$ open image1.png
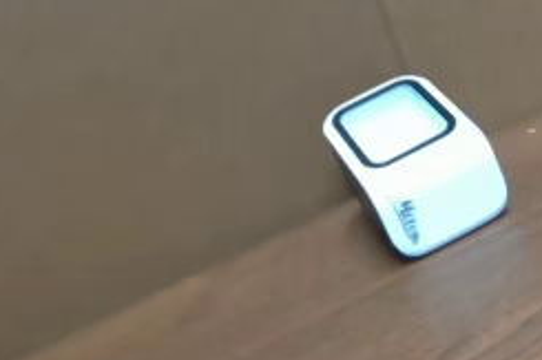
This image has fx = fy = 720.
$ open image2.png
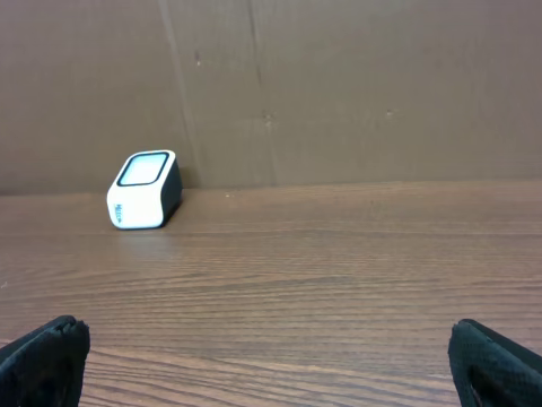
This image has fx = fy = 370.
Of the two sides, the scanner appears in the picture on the left.
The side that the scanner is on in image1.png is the right.
